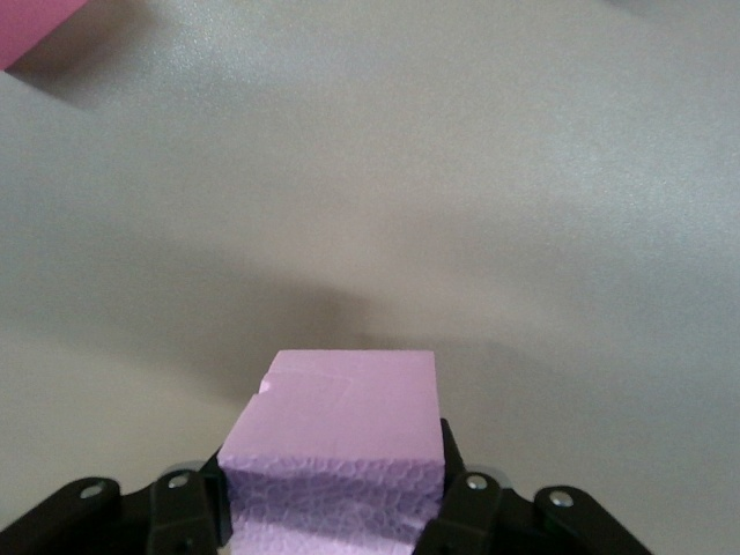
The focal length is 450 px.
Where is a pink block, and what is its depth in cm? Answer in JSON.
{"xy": [332, 456], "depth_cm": 11.5}
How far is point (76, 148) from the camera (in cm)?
20.4
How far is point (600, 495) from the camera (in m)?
0.244
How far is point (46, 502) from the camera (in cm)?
10.2
